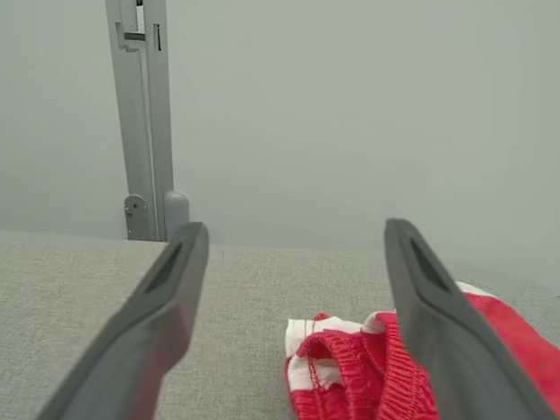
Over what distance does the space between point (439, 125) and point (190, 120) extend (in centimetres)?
38.0

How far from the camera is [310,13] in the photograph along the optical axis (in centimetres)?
59.5

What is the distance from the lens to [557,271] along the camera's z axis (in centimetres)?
82.6

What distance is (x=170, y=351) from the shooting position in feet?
0.277

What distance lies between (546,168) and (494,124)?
0.417 ft

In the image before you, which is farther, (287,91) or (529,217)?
(529,217)

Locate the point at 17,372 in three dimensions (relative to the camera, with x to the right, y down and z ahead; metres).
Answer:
(-0.164, 0.102, 0.277)

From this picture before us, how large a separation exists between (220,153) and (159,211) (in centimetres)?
15.3

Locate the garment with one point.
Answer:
(362, 417)

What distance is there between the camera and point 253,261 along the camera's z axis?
1.346ft

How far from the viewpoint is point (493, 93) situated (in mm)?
652

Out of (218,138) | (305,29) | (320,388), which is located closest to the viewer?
(320,388)

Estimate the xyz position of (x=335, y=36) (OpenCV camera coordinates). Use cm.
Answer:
(7.6, -24.1, 61.0)

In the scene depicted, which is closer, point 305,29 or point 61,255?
point 61,255

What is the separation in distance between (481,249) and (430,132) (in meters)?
0.257

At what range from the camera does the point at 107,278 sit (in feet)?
1.205

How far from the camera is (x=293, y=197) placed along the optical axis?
744 millimetres

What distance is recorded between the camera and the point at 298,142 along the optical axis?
69.3 centimetres
